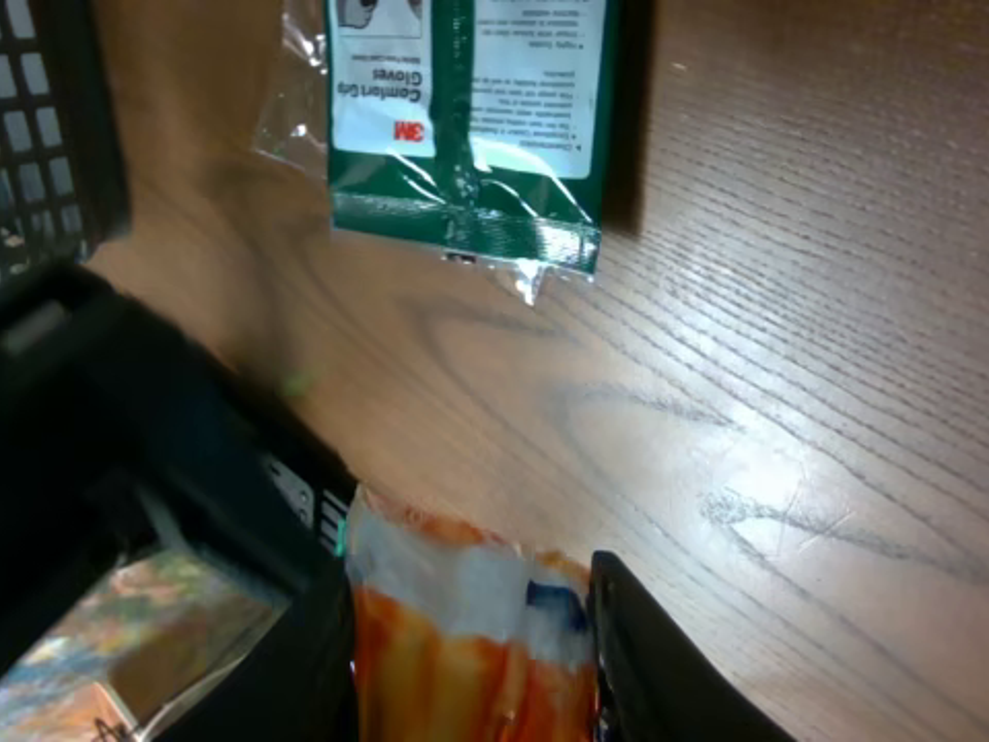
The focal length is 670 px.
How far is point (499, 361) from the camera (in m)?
0.361
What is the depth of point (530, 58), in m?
0.249
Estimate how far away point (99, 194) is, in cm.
54.1
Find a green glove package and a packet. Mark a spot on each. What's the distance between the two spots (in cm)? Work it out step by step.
Green glove package: pixel (472, 81), depth: about 26.4 cm
Packet: pixel (476, 670), depth: about 7.6 cm
Difference in the image plane: about 14.8 cm
Depth difference = 26.4 - 7.6 = 18.8 cm
Straight-line distance = sqrt(difference in the image plane^2 + depth difference^2) = sqrt(14.8^2 + 18.8^2) = 23.9 cm
